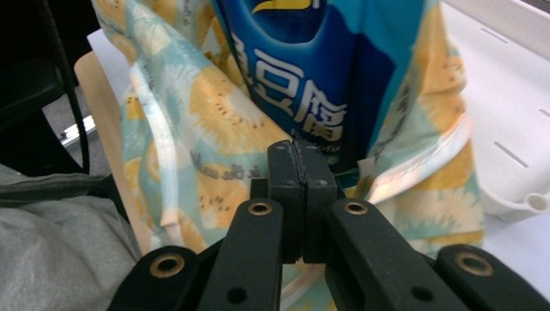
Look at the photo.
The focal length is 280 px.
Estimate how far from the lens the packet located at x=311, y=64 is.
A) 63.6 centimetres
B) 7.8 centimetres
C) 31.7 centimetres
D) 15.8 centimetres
D
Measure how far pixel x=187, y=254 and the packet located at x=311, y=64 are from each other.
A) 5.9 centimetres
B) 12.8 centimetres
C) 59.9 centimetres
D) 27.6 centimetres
B
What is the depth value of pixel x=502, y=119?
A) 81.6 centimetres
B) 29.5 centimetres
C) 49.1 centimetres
B
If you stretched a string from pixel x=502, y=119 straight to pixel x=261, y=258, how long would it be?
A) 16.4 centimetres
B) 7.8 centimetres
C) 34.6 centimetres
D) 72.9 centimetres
C
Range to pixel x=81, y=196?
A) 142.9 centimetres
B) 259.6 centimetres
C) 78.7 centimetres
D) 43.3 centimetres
D
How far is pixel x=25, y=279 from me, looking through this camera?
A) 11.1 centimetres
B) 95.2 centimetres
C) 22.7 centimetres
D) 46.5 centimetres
C
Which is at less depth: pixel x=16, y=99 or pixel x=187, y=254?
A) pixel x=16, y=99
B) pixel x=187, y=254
B
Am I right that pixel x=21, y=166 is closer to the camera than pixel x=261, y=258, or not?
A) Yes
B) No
B
